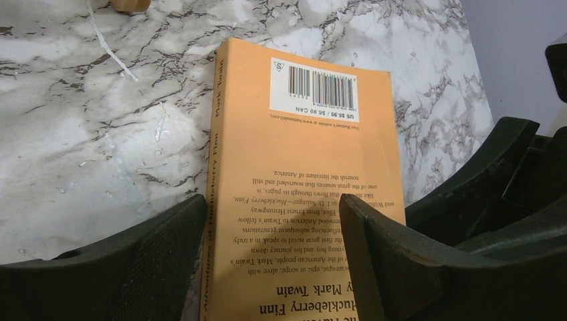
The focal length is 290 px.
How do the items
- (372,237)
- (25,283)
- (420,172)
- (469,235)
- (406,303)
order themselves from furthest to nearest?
(420,172) → (469,235) → (372,237) → (406,303) → (25,283)

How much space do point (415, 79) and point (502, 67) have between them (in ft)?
0.97

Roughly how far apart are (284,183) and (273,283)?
49 mm

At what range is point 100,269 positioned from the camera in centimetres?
6.3

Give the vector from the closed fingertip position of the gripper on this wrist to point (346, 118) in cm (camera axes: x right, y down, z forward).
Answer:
(4.3, -4.6, 2.5)

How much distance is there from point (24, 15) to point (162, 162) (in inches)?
3.08

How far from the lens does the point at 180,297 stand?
0.11 m

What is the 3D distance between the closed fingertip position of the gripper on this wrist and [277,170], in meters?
0.02

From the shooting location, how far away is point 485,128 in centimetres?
49.0

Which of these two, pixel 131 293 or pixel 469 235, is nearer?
pixel 131 293

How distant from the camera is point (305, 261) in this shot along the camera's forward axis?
146mm

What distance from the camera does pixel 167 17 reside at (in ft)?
0.50

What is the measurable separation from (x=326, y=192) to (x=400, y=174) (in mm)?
54

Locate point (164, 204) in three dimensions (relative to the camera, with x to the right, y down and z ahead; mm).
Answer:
(-60, 20, 141)

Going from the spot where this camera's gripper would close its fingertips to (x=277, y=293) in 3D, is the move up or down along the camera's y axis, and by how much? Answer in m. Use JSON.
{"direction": "down", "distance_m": 0.043}

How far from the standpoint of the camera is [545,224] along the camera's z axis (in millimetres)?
127

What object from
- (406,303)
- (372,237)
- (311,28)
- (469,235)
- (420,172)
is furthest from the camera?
(420,172)

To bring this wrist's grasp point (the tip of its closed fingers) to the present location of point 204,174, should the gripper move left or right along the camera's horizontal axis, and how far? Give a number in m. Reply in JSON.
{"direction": "left", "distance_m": 0.037}

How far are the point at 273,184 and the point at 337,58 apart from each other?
0.15 meters

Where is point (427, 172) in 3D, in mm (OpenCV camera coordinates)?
(161, 9, 328)

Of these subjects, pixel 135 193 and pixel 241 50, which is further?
pixel 241 50

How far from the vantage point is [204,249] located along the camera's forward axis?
14.2 cm

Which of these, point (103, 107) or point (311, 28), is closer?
point (103, 107)

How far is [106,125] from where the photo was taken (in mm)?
129

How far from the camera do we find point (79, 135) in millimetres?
122

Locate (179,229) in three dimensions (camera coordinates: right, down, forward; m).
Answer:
(-0.041, 0.025, 0.111)

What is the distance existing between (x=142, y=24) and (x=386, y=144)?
0.15m
